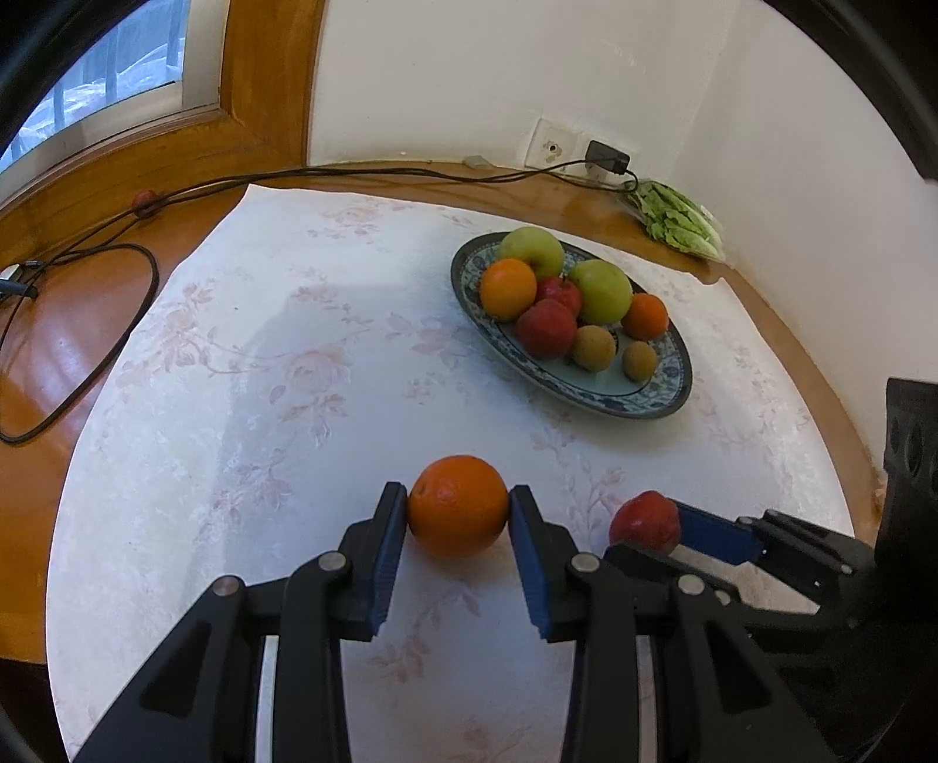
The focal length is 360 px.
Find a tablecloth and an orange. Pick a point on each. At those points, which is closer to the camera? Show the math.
Tablecloth: pixel (264, 352), depth: about 16.0 cm
Orange: pixel (457, 507), depth: about 10.6 cm
Comparison: 10.6 < 16.0
Closer: orange
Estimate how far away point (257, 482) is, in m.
0.124
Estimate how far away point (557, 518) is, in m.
0.146
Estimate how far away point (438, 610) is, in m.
0.114
